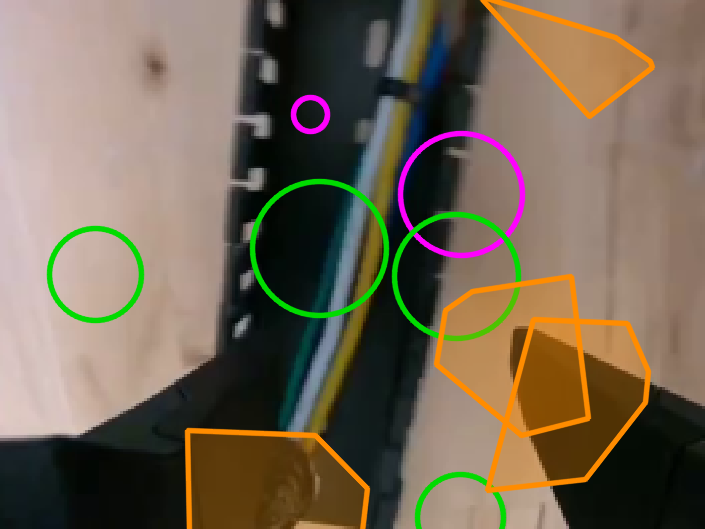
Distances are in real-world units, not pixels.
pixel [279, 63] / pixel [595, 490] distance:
13.4 cm.
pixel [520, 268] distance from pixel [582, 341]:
3.3 cm.
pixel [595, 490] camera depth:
7.4 cm.
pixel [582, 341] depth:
15.8 cm.
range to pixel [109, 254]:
16.0 cm.
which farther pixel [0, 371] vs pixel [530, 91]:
Pixel [0, 371].
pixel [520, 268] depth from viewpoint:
15.4 cm.
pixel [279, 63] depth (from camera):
14.5 cm.
